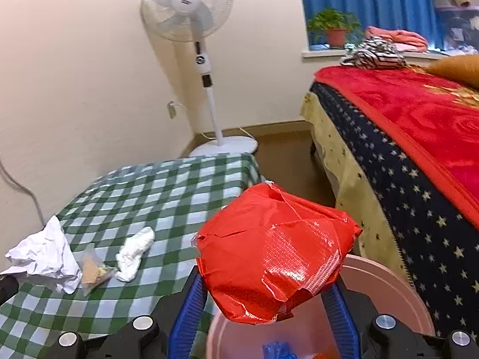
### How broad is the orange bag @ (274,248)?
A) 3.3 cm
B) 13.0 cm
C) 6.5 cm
C

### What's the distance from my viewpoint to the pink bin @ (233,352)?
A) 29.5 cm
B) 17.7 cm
A

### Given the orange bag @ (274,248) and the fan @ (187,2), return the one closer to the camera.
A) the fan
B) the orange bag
B

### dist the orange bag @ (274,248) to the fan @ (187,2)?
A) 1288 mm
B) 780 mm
A

